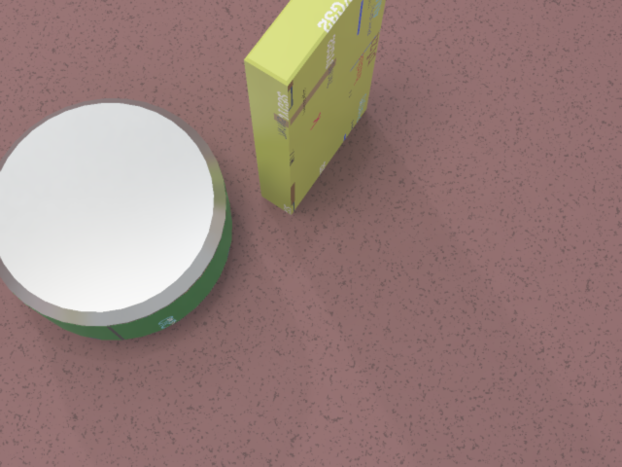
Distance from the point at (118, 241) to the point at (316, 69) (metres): 0.095
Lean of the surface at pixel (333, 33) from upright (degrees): 1
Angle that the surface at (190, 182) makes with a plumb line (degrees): 90
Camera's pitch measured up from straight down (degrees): 18
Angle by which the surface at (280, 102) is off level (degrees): 90
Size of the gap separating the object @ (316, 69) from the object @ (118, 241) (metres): 0.013
